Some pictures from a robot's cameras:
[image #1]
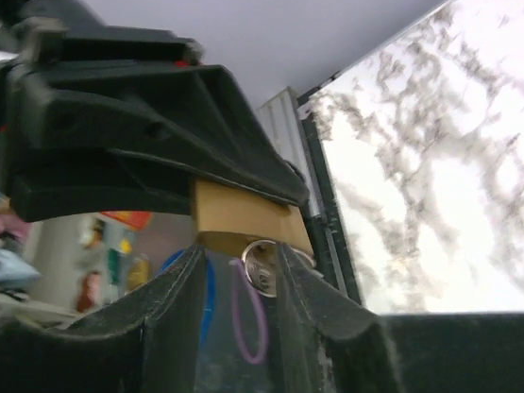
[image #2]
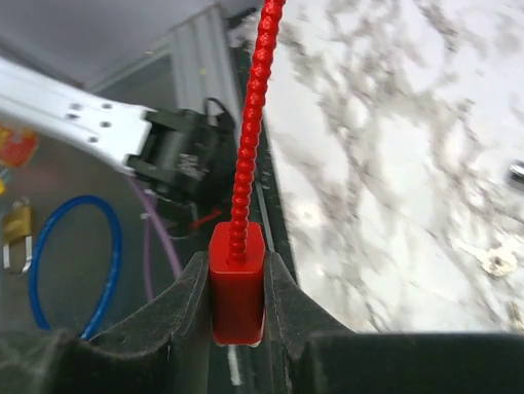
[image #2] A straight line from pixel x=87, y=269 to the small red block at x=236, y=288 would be 20.3 inches long.
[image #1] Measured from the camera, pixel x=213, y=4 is 21.6 inches away.
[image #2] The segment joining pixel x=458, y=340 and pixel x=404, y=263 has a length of 15.2 inches.
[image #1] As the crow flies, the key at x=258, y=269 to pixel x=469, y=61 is 18.6 inches.
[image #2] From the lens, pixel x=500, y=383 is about 1.2 inches away.
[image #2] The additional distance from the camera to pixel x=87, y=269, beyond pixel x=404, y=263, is 6.9 inches.
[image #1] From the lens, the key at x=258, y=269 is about 5.8 inches away.
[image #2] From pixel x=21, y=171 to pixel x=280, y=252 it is 20.3 inches.
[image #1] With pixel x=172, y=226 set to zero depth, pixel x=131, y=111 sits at -24.4 inches.
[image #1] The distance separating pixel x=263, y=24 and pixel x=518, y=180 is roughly 16.5 inches.
